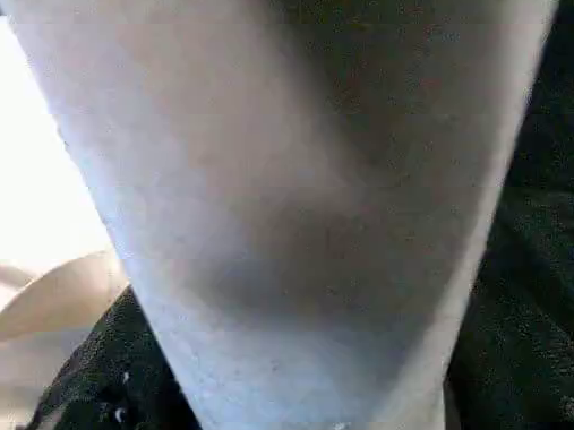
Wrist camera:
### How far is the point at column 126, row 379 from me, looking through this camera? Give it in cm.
It's roughly 6.8cm from the lens.

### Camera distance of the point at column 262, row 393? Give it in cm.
It's about 6.3cm away.

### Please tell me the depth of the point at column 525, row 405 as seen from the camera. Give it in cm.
The point at column 525, row 405 sits about 6.5cm away.

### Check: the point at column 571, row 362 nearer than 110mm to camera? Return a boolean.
true

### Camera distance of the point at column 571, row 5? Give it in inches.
The point at column 571, row 5 sits about 13.2in away.

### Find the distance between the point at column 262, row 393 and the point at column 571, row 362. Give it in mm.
About 46mm apart.

